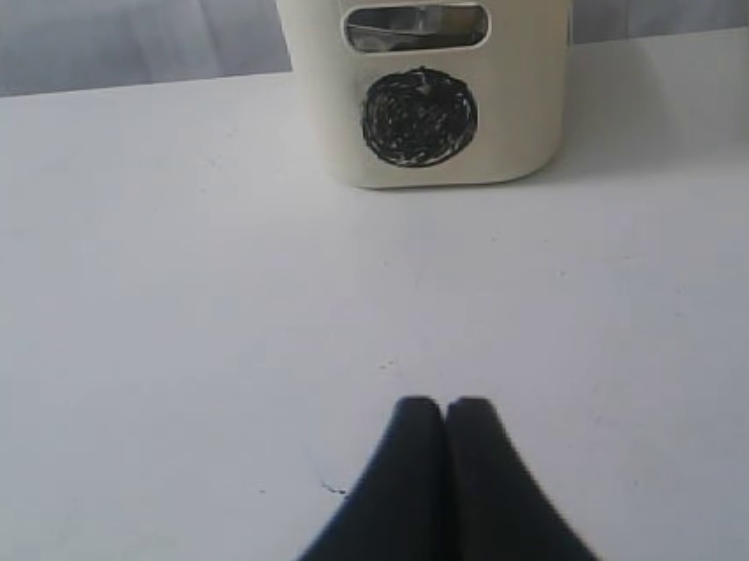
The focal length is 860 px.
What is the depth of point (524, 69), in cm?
47.8
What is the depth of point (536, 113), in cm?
50.2
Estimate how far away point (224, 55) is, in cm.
78.0
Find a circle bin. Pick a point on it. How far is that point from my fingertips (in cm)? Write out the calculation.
Where the fingertips would meet: pixel (444, 460), depth ≈ 12.0 cm
Circle bin: pixel (448, 110), depth ≈ 48.9 cm
Forward = object depth - fingertip depth = 48.9 - 12.0 = 36.9 cm
Right of the fingertips ≈ 0.8 cm
Down from the fingertips ≈ -9.9 cm
Straight-line distance = √(forward² + right² + down²) = √(36.9² + 0.8² + (-9.9)²) = 38.2 cm
